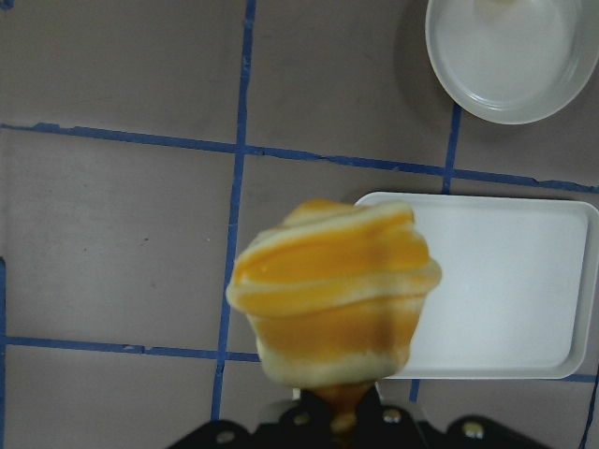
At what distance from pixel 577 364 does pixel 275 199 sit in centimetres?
42.9

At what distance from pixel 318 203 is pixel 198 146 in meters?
0.354

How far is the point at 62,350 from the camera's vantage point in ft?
1.612

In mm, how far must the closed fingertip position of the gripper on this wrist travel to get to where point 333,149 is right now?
353

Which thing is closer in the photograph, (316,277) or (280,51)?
(316,277)

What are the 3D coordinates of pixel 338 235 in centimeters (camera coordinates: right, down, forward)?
(1.1, 0.3, 12.6)

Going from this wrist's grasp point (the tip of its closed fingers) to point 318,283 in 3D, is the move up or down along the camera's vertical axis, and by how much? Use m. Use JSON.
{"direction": "up", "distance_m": 0.041}

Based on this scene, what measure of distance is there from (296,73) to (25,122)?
28.8 cm

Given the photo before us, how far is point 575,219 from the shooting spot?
51.7 centimetres

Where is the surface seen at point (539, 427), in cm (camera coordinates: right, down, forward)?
(30.6, 26.2, 55.6)

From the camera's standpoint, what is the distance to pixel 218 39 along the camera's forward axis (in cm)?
45.7

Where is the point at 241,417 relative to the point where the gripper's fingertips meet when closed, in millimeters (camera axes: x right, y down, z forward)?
(-83, 174, 361)

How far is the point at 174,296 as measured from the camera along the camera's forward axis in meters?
0.493

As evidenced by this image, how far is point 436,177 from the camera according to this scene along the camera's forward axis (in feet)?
1.632

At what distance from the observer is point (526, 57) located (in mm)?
482

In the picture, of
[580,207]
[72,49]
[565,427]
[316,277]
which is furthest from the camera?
[565,427]

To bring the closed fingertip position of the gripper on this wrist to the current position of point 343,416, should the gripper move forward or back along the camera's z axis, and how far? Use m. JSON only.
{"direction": "back", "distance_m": 0.035}

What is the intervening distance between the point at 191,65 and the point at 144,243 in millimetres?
198

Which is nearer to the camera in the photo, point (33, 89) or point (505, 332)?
point (33, 89)

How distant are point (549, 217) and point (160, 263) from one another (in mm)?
455

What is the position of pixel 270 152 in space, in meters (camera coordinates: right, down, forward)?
(-0.035, -0.079, 0.478)

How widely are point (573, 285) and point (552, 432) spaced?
197 mm

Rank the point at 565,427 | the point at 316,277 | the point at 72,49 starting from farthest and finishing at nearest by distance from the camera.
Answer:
1. the point at 565,427
2. the point at 72,49
3. the point at 316,277

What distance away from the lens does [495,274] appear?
519mm

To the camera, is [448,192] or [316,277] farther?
[448,192]

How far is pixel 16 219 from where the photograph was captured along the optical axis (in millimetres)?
466

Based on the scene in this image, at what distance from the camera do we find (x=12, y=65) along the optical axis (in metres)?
0.443
